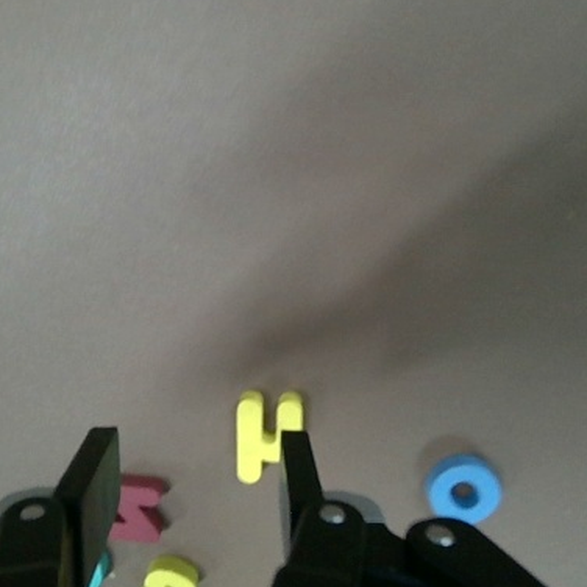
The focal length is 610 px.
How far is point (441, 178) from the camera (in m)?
0.20
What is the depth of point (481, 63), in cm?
19.4
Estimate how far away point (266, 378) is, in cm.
22.2
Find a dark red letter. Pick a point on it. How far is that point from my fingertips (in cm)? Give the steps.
Where the fingertips would meet: pixel (201, 464), depth ~ 16.4 cm
Dark red letter: pixel (141, 508), depth ~ 23.0 cm
Forward = object depth - fingertip depth = 23.0 - 16.4 = 6.6 cm
Right of the fingertips ~ -2.7 cm
Down from the fingertips ~ 4.1 cm
Straight-line distance = sqrt(forward**2 + right**2 + down**2) = sqrt(6.6**2 + (-2.7)**2 + 4.1**2) = 8.2 cm
